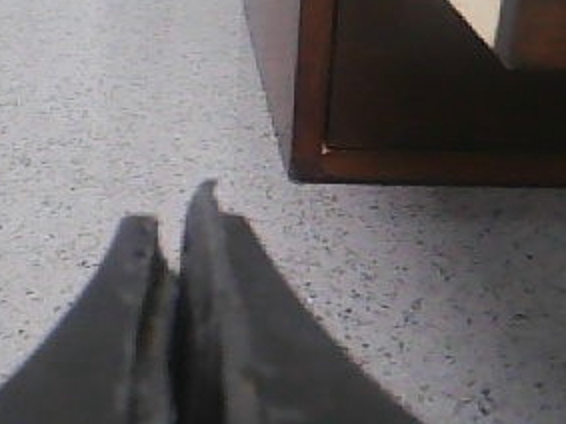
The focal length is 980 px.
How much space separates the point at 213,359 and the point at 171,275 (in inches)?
1.10

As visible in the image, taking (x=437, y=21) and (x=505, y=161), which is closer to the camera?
(x=437, y=21)

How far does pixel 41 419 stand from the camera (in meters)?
0.071

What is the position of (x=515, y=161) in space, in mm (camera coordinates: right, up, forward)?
(88, 20, 388)

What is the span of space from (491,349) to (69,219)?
0.148m

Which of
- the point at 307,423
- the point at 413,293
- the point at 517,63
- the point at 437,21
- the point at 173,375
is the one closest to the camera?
the point at 307,423

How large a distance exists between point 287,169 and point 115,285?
0.292 meters

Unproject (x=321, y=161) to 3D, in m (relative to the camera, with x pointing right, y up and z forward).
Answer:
(0.015, 0.019, 0.379)

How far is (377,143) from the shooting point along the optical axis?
0.379m

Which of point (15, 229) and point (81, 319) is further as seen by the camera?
point (15, 229)

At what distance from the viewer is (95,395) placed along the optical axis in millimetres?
75

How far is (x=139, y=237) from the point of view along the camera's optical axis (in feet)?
0.365

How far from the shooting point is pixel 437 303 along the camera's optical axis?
1.041ft

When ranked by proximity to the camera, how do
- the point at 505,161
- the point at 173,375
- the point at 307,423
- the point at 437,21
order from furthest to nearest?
the point at 505,161
the point at 437,21
the point at 173,375
the point at 307,423

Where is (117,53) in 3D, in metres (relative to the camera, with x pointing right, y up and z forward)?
(-0.088, 0.084, 0.512)

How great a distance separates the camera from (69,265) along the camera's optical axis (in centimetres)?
32.2

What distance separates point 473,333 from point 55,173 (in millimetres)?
170

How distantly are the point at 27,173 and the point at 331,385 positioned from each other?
318 mm

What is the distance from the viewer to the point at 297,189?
378mm

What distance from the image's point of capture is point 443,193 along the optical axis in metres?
0.384

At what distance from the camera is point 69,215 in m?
0.352

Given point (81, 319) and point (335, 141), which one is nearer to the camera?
point (81, 319)

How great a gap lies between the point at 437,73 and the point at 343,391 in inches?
11.85
